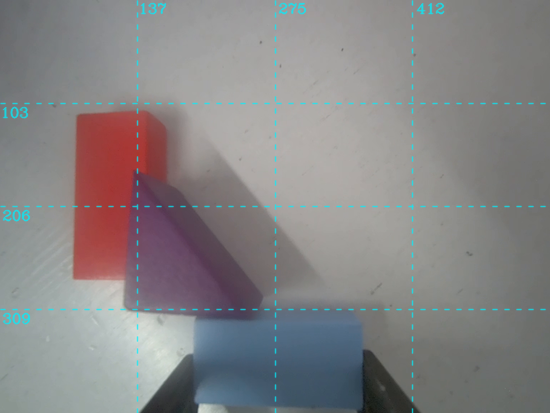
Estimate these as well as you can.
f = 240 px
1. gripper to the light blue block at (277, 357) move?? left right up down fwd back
Right 0.4 centimetres / up 1.4 centimetres / back 1.0 centimetres.
